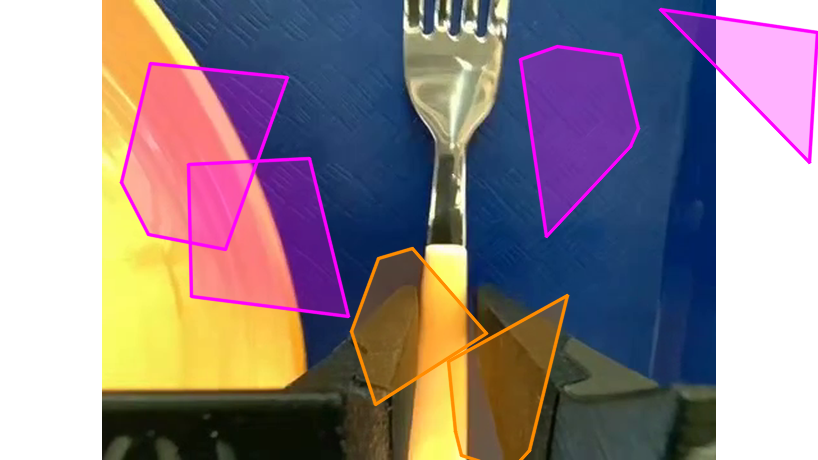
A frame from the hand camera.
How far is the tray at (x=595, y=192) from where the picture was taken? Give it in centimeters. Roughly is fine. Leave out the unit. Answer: 11
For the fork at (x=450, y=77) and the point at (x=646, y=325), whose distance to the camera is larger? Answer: point at (x=646, y=325)
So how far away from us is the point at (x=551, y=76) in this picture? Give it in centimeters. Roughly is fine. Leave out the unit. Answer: 11
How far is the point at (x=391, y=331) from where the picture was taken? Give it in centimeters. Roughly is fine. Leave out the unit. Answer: 8
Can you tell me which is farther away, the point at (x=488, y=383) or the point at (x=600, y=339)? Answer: point at (x=600, y=339)
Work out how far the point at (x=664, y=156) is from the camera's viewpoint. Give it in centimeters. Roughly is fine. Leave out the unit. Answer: 11
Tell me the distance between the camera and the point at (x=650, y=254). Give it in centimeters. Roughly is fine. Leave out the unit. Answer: 12
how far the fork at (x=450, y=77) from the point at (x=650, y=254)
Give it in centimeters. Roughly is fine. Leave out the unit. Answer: 8
